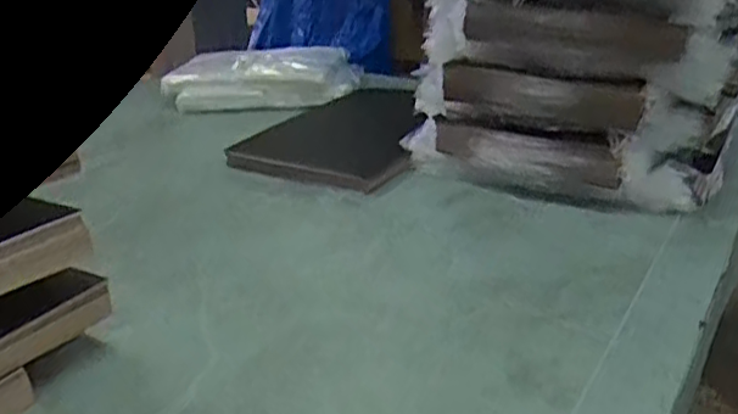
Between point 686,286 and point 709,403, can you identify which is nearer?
point 686,286

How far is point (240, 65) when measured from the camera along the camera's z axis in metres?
1.44

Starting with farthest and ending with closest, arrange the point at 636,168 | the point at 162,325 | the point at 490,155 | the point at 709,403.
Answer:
the point at 709,403 → the point at 490,155 → the point at 636,168 → the point at 162,325

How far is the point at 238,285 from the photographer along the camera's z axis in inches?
29.44

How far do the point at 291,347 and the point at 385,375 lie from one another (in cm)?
8.9

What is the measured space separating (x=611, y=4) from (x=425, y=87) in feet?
1.12

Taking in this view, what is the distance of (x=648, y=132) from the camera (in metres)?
0.81

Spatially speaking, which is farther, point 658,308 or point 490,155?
point 490,155

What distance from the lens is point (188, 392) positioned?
586 millimetres

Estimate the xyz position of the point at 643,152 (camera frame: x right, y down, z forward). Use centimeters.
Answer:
(31.6, -6.2, 82.4)

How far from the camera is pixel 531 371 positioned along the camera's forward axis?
0.58 metres

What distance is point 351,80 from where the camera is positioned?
1454mm

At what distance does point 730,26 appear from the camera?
2.392 feet

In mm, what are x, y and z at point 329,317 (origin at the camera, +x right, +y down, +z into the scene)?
(-38, 106, 686)

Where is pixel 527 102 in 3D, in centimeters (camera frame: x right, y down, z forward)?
(19.0, -12.5, 85.9)

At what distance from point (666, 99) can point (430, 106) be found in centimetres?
33.5

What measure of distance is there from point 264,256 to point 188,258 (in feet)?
0.29

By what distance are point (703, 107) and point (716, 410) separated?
4.005ft

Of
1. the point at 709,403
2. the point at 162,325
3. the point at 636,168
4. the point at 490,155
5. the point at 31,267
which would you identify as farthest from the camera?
the point at 709,403

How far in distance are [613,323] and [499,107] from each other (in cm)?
33.8

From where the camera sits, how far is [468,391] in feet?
1.89

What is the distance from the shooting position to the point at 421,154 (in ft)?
3.34

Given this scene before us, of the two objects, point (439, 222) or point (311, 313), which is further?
point (439, 222)
